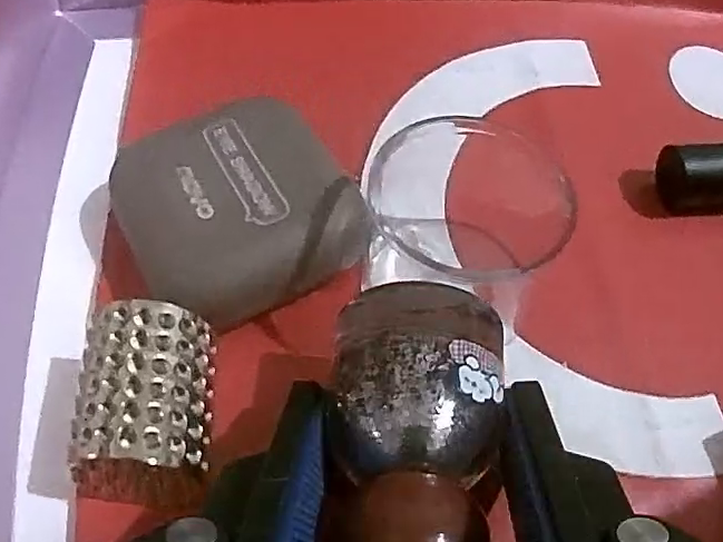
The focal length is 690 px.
Question: Someone named the side of the studded metal cylinder at pixel [146, 404] that the small glittery bottle at pixel [419, 398] is on and got it right. Which side did they name, left or right? Answer in JSON.
Answer: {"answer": "right"}

Question: Put a dot at the midpoint of the studded metal cylinder at pixel [146, 404] and the small glittery bottle at pixel [419, 398]: is the studded metal cylinder at pixel [146, 404] to the dot's left or right? Answer in JSON.
Answer: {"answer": "left"}

Question: Which half of a non-mirrored copy of this photo contains the part of the grey case at pixel [241, 208], right or left? Answer in JSON.
Answer: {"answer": "left"}

Question: Is the horizontal gap from the grey case at pixel [241, 208] to the right edge bigger than half the image width? Answer in JSON.
Answer: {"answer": "yes"}

